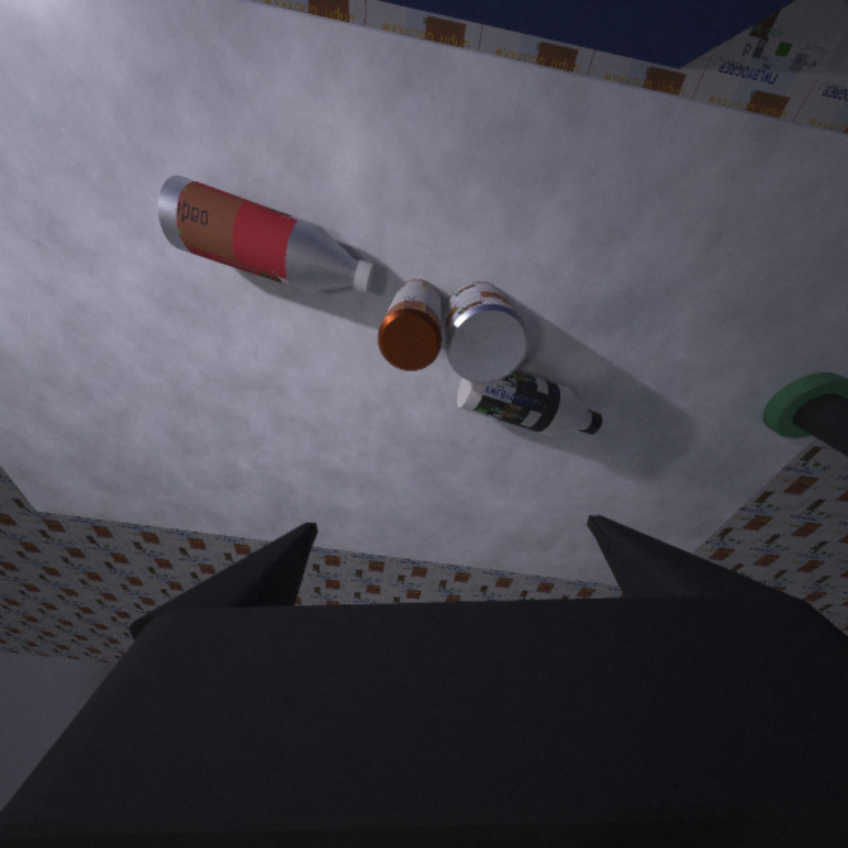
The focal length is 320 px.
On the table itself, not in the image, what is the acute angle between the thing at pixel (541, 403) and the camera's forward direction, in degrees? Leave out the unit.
75

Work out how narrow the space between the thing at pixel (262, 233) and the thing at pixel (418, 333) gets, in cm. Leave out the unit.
2.8

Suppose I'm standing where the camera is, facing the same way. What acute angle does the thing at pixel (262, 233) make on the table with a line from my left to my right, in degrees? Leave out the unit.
18

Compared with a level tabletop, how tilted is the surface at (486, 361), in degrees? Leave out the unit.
0

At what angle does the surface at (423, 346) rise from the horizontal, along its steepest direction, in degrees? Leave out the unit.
0

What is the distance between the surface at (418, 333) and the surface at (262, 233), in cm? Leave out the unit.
17.4

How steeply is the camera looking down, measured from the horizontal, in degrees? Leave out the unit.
56

